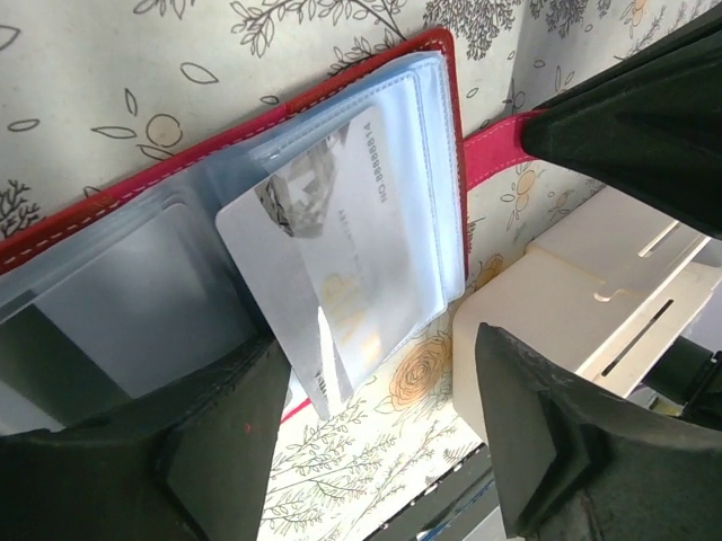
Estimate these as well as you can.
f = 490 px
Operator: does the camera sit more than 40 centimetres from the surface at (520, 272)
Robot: no
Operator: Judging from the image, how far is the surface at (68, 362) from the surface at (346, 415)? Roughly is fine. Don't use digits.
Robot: twelve centimetres
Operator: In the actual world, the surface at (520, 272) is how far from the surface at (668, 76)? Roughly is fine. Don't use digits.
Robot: ten centimetres
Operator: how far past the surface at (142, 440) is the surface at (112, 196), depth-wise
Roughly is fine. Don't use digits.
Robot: four centimetres
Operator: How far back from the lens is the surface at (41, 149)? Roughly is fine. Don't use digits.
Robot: nine centimetres
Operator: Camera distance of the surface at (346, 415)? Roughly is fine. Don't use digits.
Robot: twenty centimetres
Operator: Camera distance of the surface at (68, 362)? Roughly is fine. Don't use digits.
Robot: ten centimetres
